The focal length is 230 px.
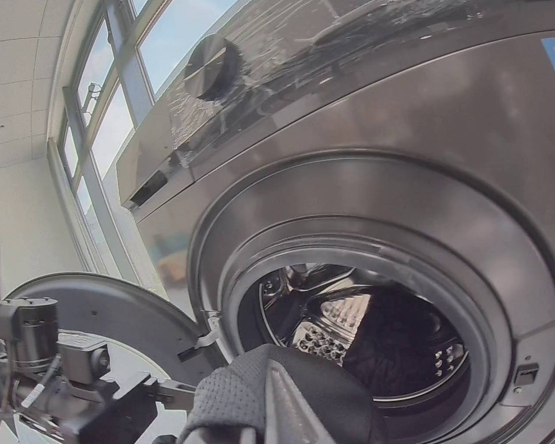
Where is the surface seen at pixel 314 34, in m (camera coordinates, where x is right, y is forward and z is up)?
(0.027, 0.126, 0.123)

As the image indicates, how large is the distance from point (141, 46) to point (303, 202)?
183.9cm

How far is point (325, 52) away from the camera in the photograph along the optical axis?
129 mm

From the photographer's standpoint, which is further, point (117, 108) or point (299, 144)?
point (117, 108)

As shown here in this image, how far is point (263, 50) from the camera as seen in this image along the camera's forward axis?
14.9 cm

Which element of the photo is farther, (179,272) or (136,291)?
(179,272)

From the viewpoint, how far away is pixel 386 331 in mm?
449

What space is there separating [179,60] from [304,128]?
4.497 feet

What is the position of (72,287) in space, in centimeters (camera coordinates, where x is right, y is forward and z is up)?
(-28.0, 22.8, -8.6)

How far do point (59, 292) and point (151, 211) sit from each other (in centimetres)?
18.0

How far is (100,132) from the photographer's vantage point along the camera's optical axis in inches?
71.63

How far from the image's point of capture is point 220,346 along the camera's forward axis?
0.331 metres

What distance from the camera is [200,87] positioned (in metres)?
0.173

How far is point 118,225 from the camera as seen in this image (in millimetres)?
2091

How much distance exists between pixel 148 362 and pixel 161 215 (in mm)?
221

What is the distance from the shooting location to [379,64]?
120 millimetres

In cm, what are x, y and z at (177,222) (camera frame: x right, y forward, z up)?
(-12.9, 27.7, 0.1)

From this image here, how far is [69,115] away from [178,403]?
325.2 cm

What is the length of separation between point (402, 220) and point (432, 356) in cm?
42.9

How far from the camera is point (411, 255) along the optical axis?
6.01 inches

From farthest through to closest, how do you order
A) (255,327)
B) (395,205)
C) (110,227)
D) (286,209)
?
(110,227), (255,327), (286,209), (395,205)

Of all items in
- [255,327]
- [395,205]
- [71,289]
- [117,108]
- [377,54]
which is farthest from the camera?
[117,108]

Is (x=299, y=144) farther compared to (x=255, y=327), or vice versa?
(x=255, y=327)
